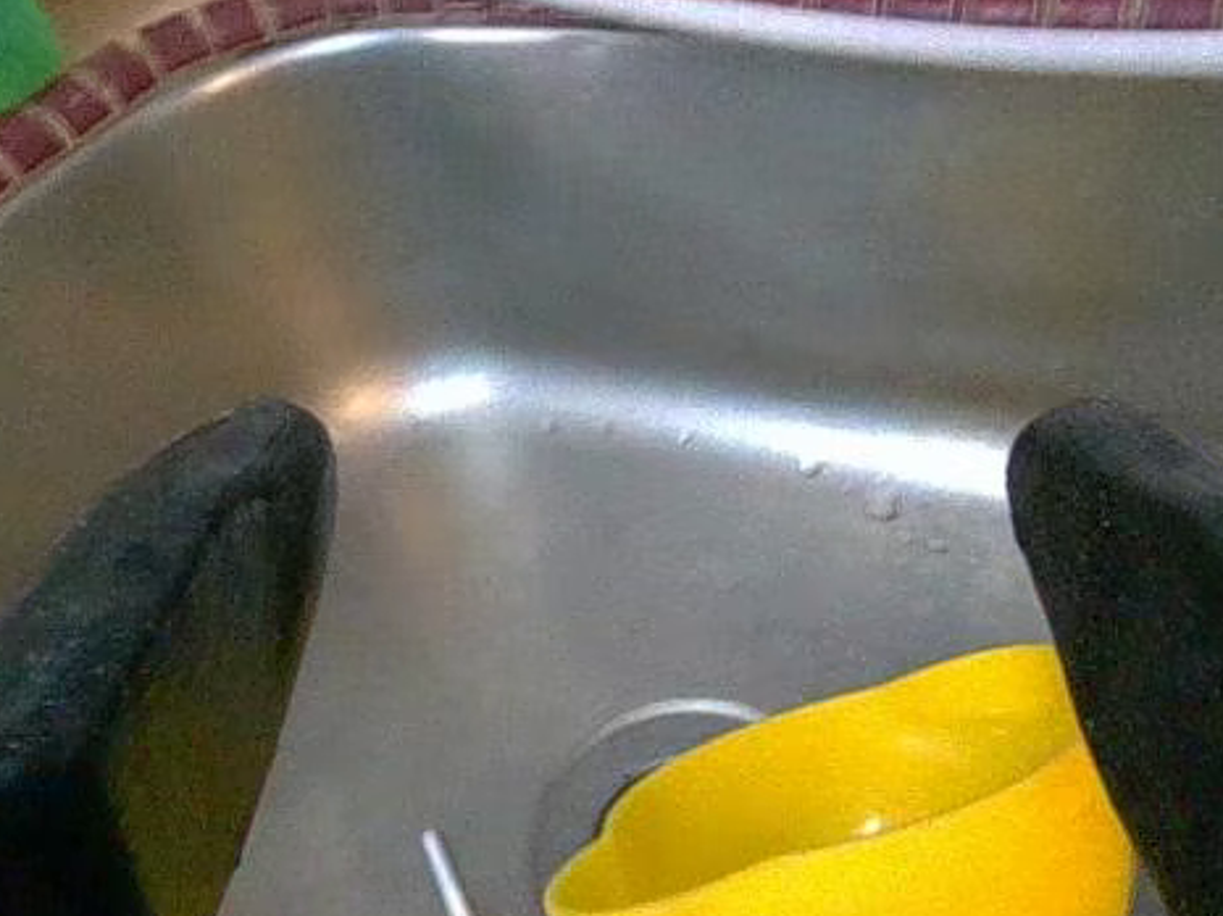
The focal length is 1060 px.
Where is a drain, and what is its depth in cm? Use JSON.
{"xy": [632, 743], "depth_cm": 29.1}
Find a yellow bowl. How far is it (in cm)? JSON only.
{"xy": [895, 862], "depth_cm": 16.2}
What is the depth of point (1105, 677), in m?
0.085
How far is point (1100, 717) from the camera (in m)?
0.085
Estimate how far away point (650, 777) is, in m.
0.219
